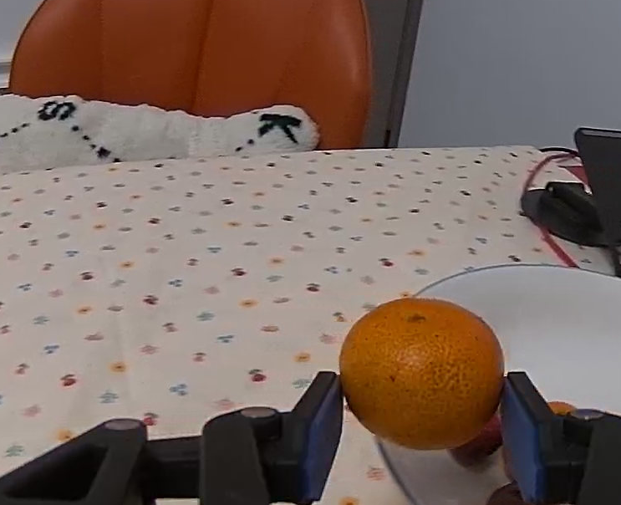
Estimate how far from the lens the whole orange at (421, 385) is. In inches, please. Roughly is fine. Its depth is about 5 inches.
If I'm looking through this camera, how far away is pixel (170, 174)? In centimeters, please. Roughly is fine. Estimated at 46 centimeters.
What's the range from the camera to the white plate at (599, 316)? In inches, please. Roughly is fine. 12 inches.
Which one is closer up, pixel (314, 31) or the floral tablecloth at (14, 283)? That would be the floral tablecloth at (14, 283).
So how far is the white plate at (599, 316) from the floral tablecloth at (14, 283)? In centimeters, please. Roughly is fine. Somewhere around 32 centimeters.
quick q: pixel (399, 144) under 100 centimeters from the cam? no
